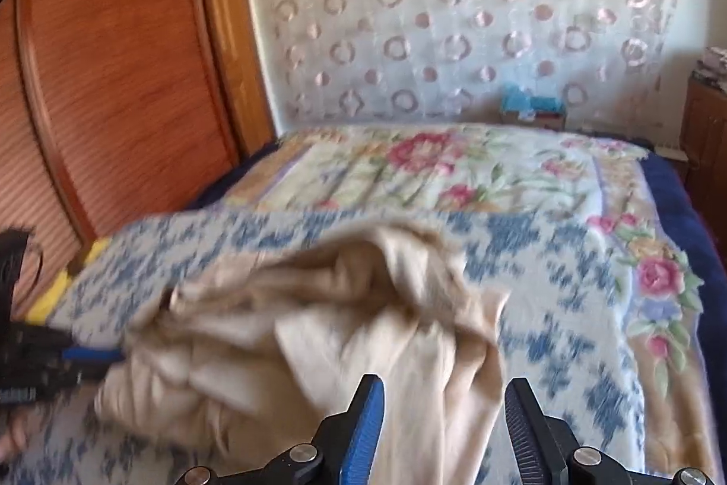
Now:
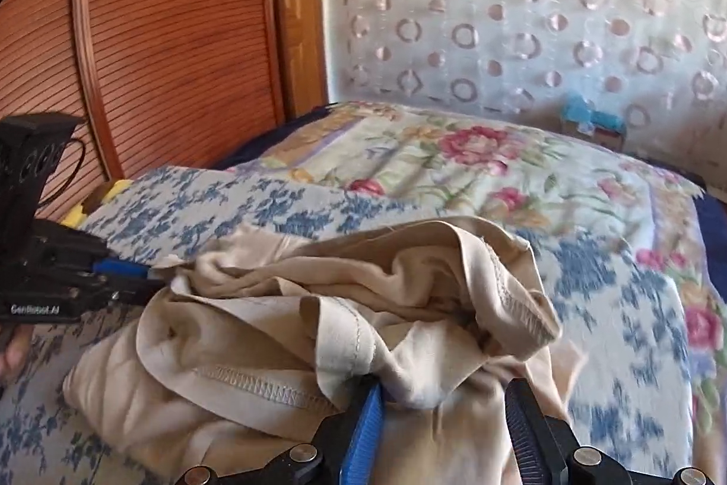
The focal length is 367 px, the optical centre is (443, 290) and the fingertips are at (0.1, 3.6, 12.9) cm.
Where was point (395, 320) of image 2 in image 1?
[349, 311]
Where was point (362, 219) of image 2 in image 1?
[321, 232]
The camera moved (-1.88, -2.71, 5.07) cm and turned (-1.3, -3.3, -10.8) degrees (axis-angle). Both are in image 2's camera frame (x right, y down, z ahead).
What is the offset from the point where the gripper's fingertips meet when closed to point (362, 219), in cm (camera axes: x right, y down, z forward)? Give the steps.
Same point in image 1: (321, 232)
Lens distortion: too large to triangulate
Depth by eye ~ 29.6 cm
Right of the camera ~ -6.7 cm
Down from the camera ~ -5.9 cm
Offset = (right, down, depth) - fingertips = (-6.7, -5.9, 29.6) - (0.1, 3.6, 12.9) = (-6.8, -9.5, 16.7) cm
Between the fingers? no
